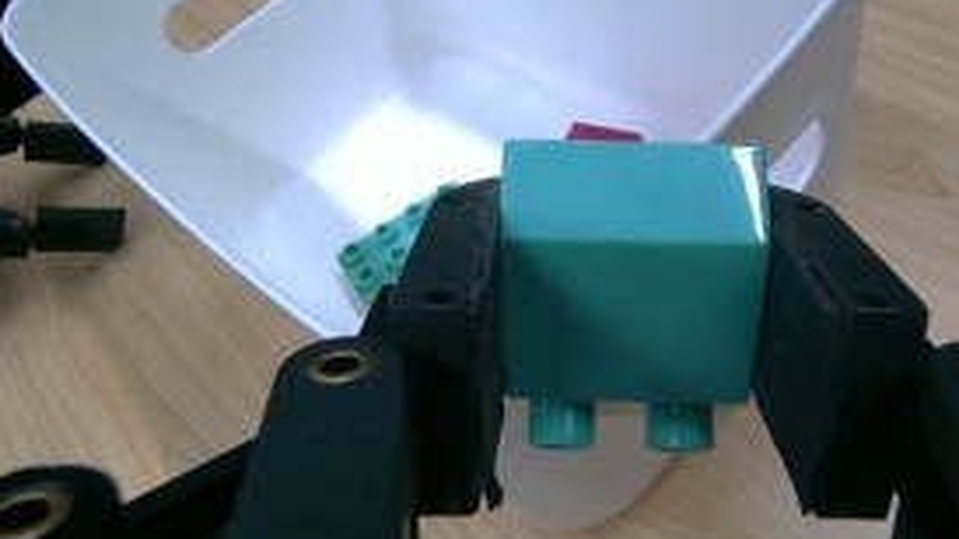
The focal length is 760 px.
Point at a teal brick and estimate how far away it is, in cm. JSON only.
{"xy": [628, 278], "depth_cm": 9.6}
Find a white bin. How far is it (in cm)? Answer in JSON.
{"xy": [351, 12], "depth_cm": 37.2}
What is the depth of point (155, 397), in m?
0.334
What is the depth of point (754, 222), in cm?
9.6
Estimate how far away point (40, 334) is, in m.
0.375
